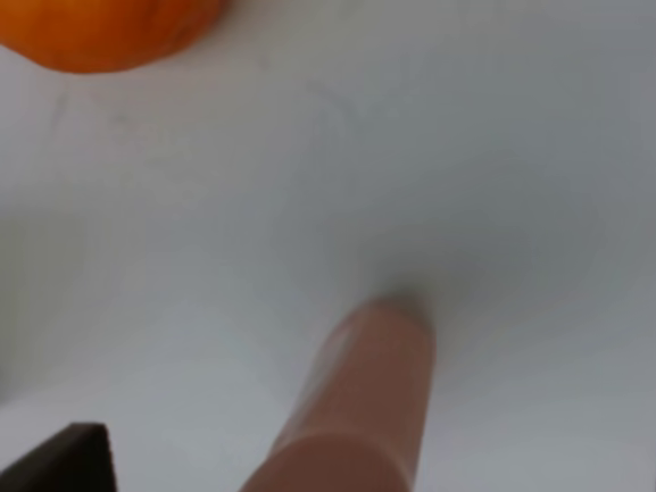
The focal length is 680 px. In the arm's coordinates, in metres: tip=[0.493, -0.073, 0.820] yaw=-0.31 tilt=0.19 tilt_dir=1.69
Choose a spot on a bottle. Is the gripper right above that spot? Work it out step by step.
Bottle: at (354, 422)
Spot straight below the gripper: (399, 314)
Gap right in the image ≈ -0.008 m
Gap up in the image ≈ -0.007 m
Image right, in the arm's axes = (cos(yaw), sin(yaw)) = (cos(-0.31), sin(-0.31)) = (0.952, -0.305)
Image up, in the arm's axes = (-sin(yaw), cos(yaw)) = (0.305, 0.952)
Move = gap right · image right + gap up · image up = -0.008 · (0.952, -0.305) + (-0.007) · (0.305, 0.952) = (-0.010, -0.004) m
Goal = tip + move = (0.493, -0.073) + (-0.010, -0.004) = (0.483, -0.077) m
Distance to move = √((-0.010)² + (-0.004)²) = 0.011 m
Lined up (within 0.02 m)? 0.011 < 0.02, so yes
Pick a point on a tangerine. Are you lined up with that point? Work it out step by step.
Tangerine: at (101, 27)
Spot straight below the gripper: (399, 314)
Gap right in the image ≈ -0.066 m
Gap up in the image ≈ 0.077 m
Image right, in the arm's axes = (cos(yaw), sin(yaw)) = (cos(-0.31), sin(-0.31)) = (0.952, -0.305)
Image up, in the arm's axes = (-sin(yaw), cos(yaw)) = (0.305, 0.952)
Move = gap right · image right + gap up · image up = -0.066 · (0.952, -0.305) + 0.077 · (0.305, 0.952) = (-0.039, 0.093) m
Goal = tip + move = (0.493, -0.073) + (-0.039, 0.093) = (0.454, 0.020) m
Distance to move = √((-0.039)² + 0.093²) = 0.101 m
Lined up (within 0.02 m)? 0.101 ≥ 0.02, so no
